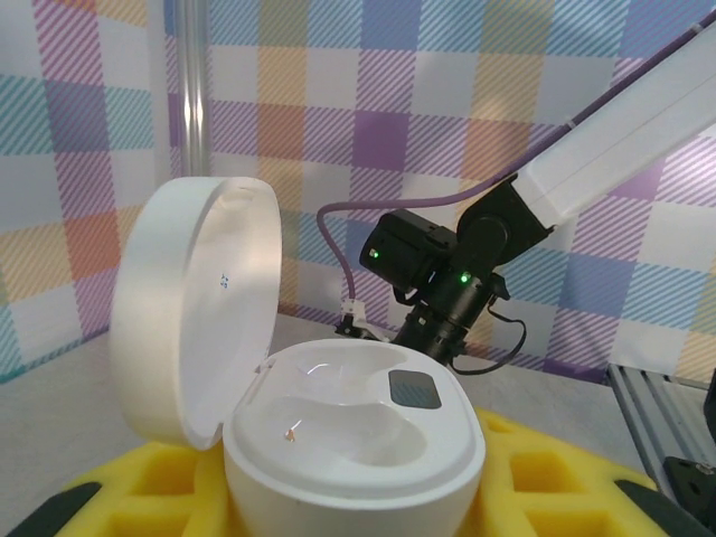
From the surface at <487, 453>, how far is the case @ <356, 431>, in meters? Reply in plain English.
0.021 m
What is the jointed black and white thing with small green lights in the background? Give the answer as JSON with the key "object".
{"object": "robot arm"}
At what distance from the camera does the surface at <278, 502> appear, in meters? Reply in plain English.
Its depth is about 0.050 m.
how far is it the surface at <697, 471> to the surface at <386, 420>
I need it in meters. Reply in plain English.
About 0.548 m, straight-line.
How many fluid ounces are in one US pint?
16 US fluid ounces
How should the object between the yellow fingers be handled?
Grip it gently around its base and avoid pushing on the raised lid, so the hinge isn't strained.
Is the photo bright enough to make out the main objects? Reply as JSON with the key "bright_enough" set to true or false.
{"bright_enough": true}
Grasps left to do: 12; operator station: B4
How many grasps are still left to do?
There are 12 grasps left to do.
